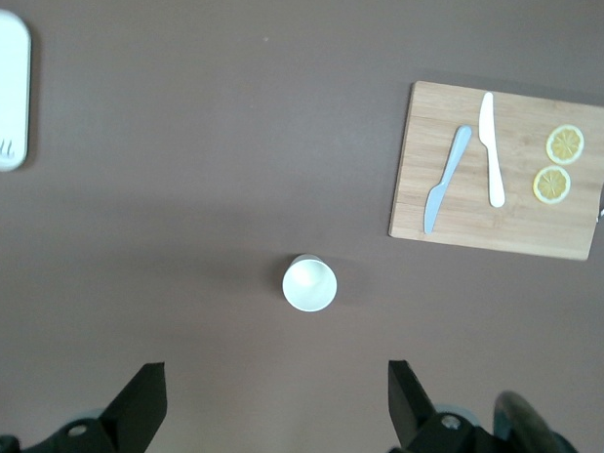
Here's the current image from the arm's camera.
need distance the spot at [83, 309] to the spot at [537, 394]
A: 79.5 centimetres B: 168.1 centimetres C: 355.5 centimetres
A
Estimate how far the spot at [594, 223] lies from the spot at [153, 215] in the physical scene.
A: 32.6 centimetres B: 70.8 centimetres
B
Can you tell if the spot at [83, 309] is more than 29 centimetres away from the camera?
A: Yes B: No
A
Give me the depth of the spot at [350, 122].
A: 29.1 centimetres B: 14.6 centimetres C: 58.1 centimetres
C
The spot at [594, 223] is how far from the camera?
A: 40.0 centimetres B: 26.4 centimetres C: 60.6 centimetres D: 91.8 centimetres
C
